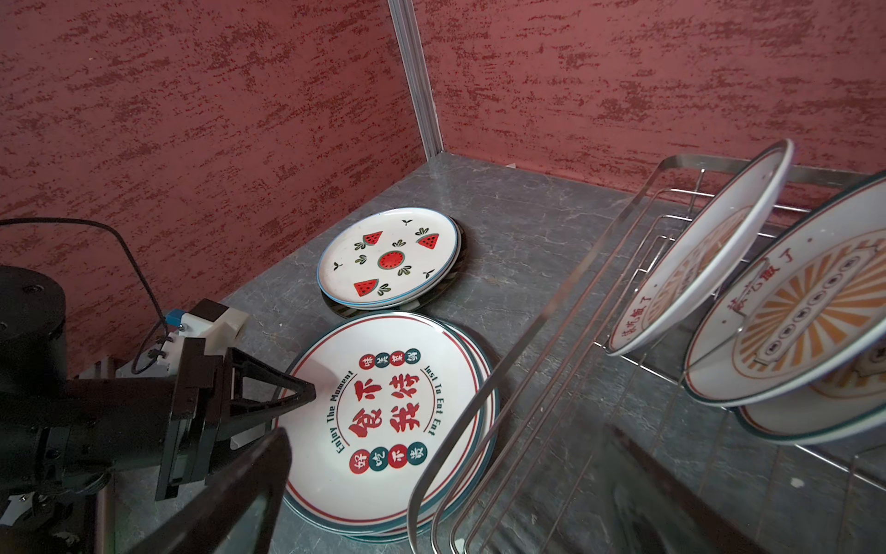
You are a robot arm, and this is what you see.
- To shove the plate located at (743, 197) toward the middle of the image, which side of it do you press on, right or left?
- right
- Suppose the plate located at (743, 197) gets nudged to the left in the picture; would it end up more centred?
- yes
